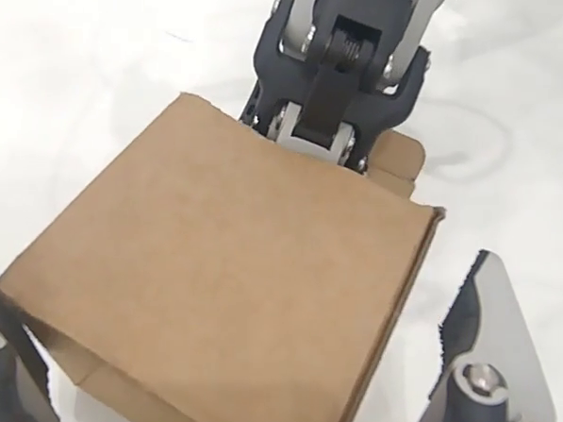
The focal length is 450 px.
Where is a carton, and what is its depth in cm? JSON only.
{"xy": [216, 292], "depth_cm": 10.2}
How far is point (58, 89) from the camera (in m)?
0.252
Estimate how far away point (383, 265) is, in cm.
11.2
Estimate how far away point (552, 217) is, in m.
0.222
